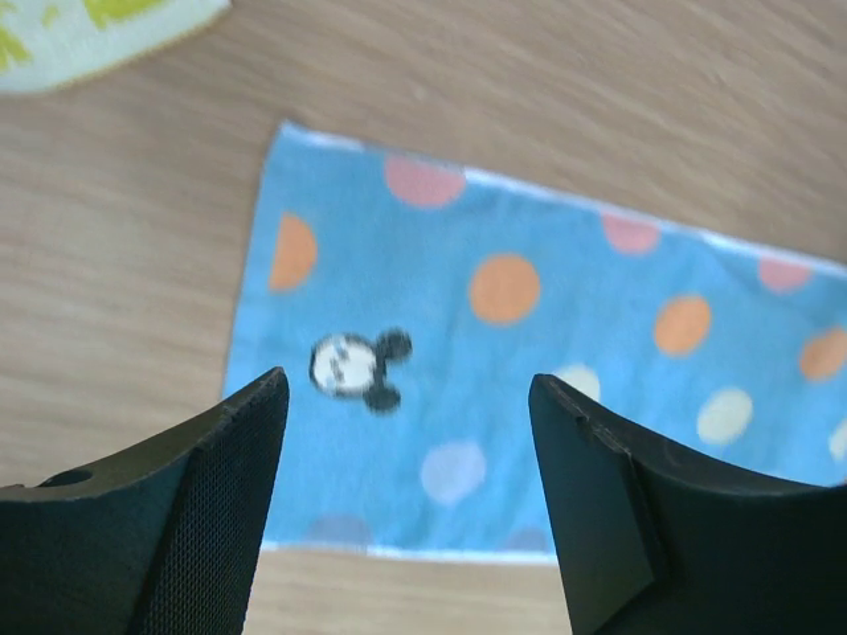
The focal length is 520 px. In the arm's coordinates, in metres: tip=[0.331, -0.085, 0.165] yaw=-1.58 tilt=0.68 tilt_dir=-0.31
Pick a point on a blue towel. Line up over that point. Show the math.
Blue towel: pixel (416, 285)
Spot straight below the gripper: (352, 290)
Gap right in the image: about 0.036 m
Gap up in the image: about 0.002 m
Image right, in the arm's axes = (cos(yaw), sin(yaw)) = (cos(-1.58), sin(-1.58)) = (-0.009, -1.000)
Image up, in the arm's axes = (-sin(yaw), cos(yaw)) = (1.000, -0.009)
Move = gap right * image right + gap up * image up = 0.036 * (-0.009, -1.000) + 0.002 * (1.000, -0.009) = (0.002, -0.036) m
Target = tip + move = (0.331, -0.085) + (0.002, -0.036) = (0.333, -0.121) m
Length of the move = sqrt(0.002^2 + (-0.036)^2) = 0.036 m
Lined up already (within 0.02 m)? 0.036 >= 0.02, so no
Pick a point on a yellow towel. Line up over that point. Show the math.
Yellow towel: pixel (57, 42)
Spot straight below the gripper: (352, 290)
Gap right in the image: about -0.129 m
Gap up in the image: about 0.119 m
Image right, in the arm's axes = (cos(yaw), sin(yaw)) = (cos(-1.58), sin(-1.58)) = (-0.009, -1.000)
Image up, in the arm's axes = (-sin(yaw), cos(yaw)) = (1.000, -0.009)
Move = gap right * image right + gap up * image up = -0.129 * (-0.009, -1.000) + 0.119 * (1.000, -0.009) = (0.120, 0.128) m
Target = tip + move = (0.331, -0.085) + (0.120, 0.128) = (0.451, 0.043) m
Length of the move = sqrt(0.120^2 + 0.128^2) = 0.175 m
Lined up already (within 0.02 m)? 0.175 >= 0.02, so no
